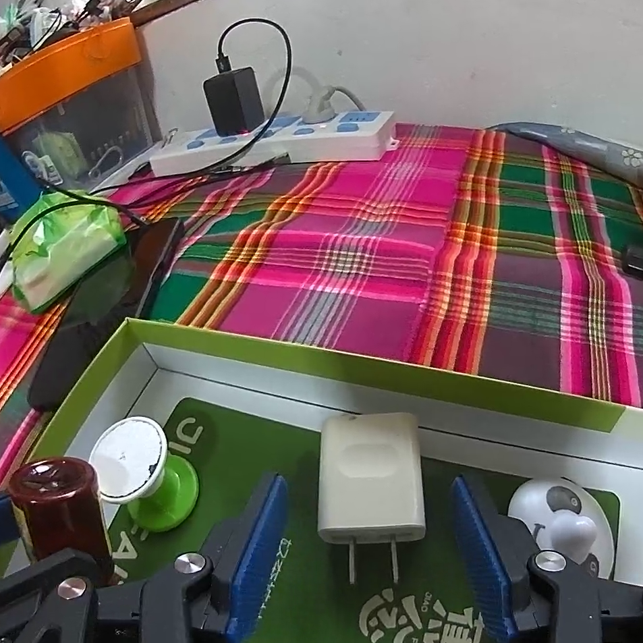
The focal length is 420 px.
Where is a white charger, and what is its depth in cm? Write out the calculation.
Pixel: (370, 456)
Endpoints: (319, 499), (423, 498)
Apparent span = sqrt((423 - 319)^2 + (499 - 498)^2) = 104 px
Actual span: about 3.1 cm
Depth = focal length * actual span / apparent span = 420 * 3.1 / 104 = 12.5 cm
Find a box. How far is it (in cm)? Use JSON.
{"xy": [220, 392], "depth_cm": 17.4}
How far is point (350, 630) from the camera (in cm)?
11.2
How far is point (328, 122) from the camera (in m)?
0.329
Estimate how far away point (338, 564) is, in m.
0.126
